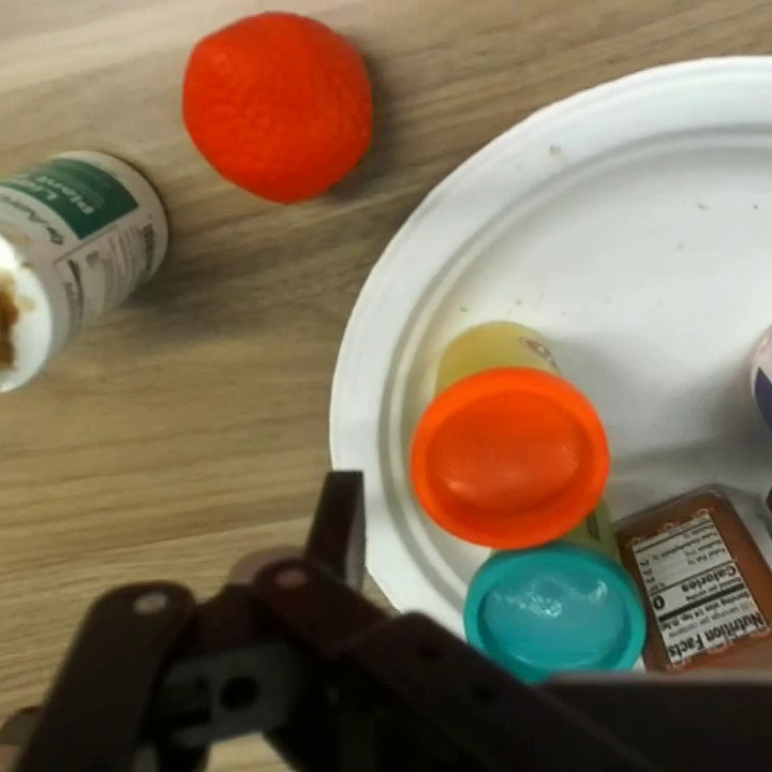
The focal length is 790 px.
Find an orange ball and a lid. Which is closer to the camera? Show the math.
Orange ball: at (276, 82), depth ≈ 17.2 cm
Lid: at (508, 441), depth ≈ 19.7 cm
Comparison: 17.2 < 19.7
Closer: orange ball
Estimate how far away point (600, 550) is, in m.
0.22
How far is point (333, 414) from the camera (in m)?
0.24
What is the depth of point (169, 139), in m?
0.22
